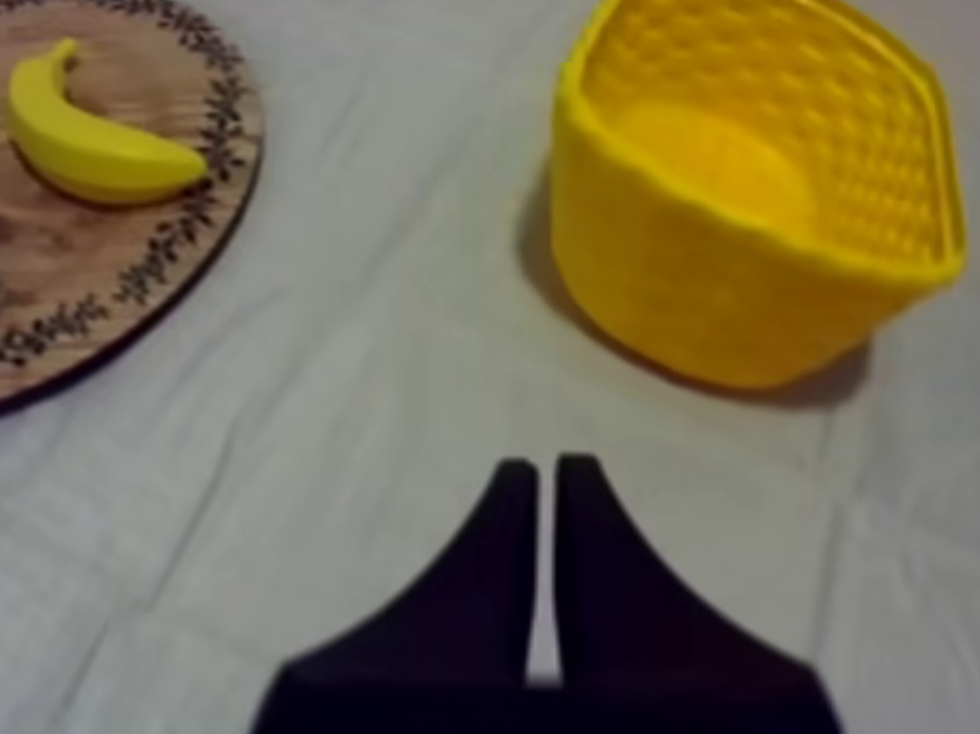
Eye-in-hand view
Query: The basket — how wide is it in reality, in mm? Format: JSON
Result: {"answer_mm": 163}
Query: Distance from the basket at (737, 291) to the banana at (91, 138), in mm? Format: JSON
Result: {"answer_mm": 280}
